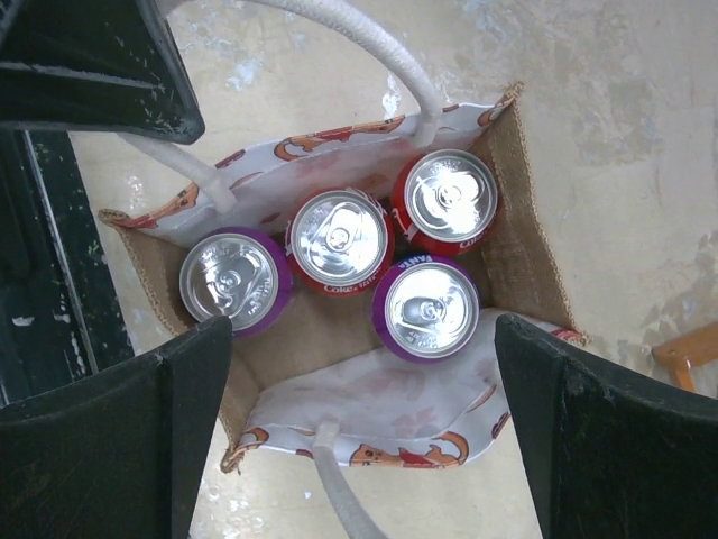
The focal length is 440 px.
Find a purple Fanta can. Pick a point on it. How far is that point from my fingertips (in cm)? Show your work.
Where the fingertips would meet: pixel (363, 322), depth ≈ 15.0 cm
Purple Fanta can: pixel (424, 309), depth ≈ 24.8 cm
Forward = object depth − fingertip depth = 24.8 − 15.0 = 9.8 cm
Right of the fingertips ≈ 3.4 cm
Down from the fingertips ≈ 0.3 cm
Distance = √(forward² + right² + down²) = √(9.8² + 3.4² + 0.3²) = 10.4 cm
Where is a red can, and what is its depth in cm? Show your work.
Location: (444, 195)
Edge pixels: (400, 226), (494, 179)
Size in pixels = √((494 − 400)² + (226 − 179)²) = 105 px
Physical size ≈ 6.0 cm
Distance from the camera = focal length × physical size ÷ size in pixels = 440 × 6.0 ÷ 105 = 25.1 cm
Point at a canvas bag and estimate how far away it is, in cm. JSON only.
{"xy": [318, 365], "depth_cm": 35.7}
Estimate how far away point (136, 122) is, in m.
0.161
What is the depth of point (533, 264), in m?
0.239
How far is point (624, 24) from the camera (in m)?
0.389
